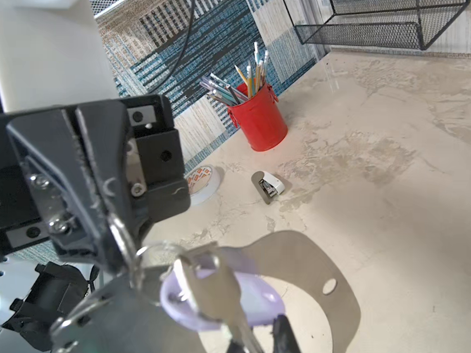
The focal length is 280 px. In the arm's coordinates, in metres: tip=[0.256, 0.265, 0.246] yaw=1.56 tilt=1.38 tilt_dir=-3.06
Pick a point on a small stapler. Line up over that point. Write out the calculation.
Small stapler: pixel (268, 185)
Where the gripper would land: below the image
Offset right in the image ≈ -0.091 m
Offset up in the image ≈ 0.325 m
Image right, in the arm's axes = (cos(yaw), sin(yaw)) = (cos(1.56), sin(1.56)) = (0.011, 1.000)
Image up, in the arm's axes = (-sin(yaw), cos(yaw)) = (-1.000, 0.011)
Move = offset right × image right + offset up × image up = -0.091 × (0.011, 1.000) + 0.325 × (-1.000, 0.011) = (-0.326, -0.087) m
Goal = tip + move = (0.256, 0.265) + (-0.326, -0.087) = (-0.070, 0.178) m
Distance to move = √((-0.326)² + (-0.087)²) = 0.337 m
Lined up before the move (within 0.02 m)? 0.337 ≥ 0.02, so no
